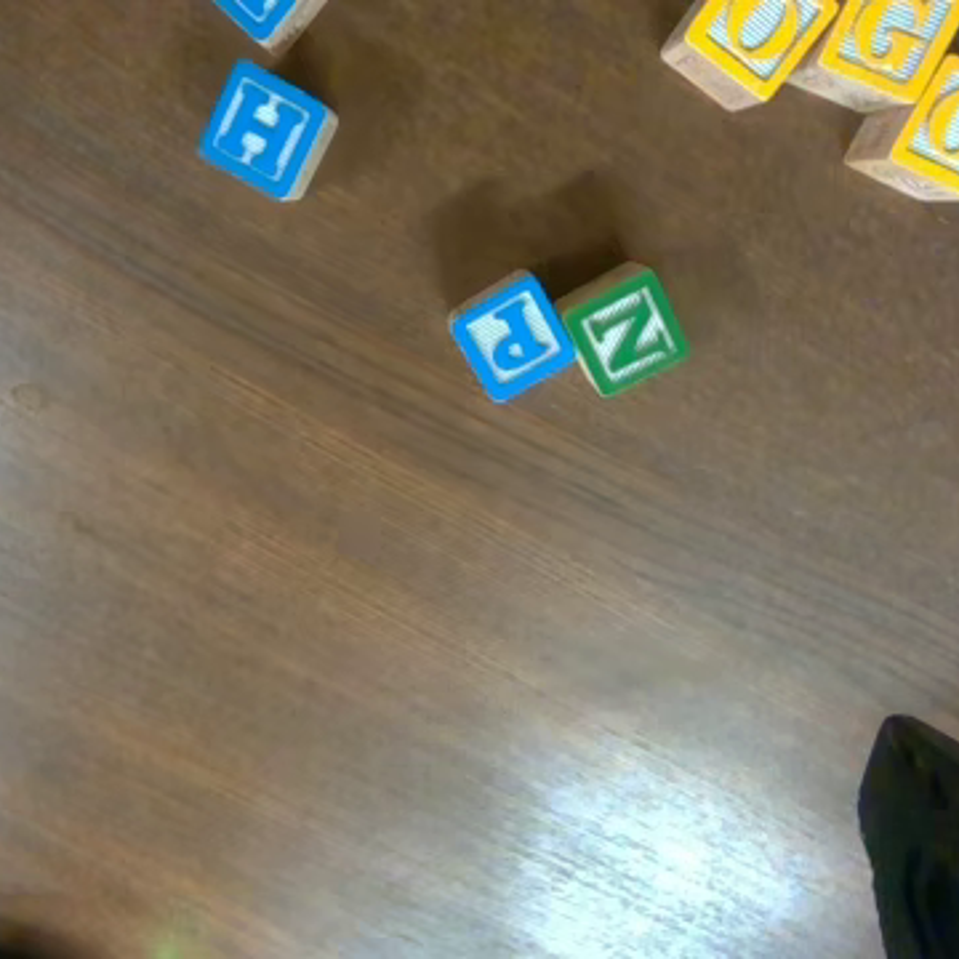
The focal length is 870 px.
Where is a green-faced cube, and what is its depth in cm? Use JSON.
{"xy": [622, 320], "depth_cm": 26.4}
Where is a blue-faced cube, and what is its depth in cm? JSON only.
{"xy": [270, 129], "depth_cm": 25.4}
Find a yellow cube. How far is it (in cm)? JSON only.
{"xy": [928, 147], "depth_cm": 24.2}
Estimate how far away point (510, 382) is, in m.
0.273
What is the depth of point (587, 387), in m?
0.301
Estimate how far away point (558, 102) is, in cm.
27.4
